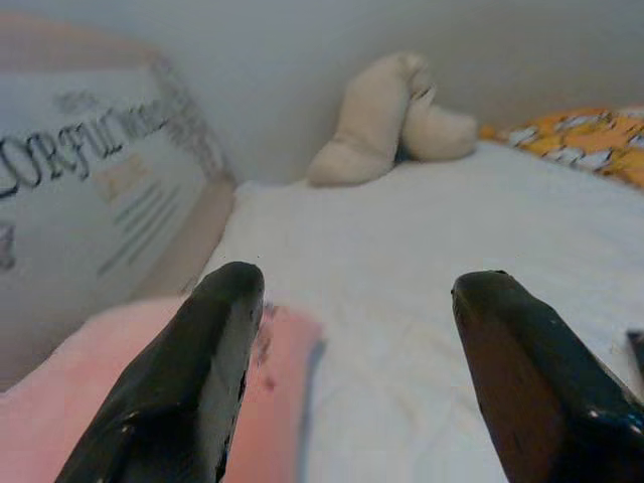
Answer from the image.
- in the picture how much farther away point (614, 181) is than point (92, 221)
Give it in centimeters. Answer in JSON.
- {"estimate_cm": 23.0}
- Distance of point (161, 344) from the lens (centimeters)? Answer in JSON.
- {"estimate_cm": 6.8}
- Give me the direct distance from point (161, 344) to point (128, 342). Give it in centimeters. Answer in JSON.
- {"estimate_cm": 29.9}
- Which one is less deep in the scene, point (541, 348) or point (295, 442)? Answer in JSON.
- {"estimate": "point (541, 348)"}
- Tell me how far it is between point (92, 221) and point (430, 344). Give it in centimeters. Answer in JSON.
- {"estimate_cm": 47.0}
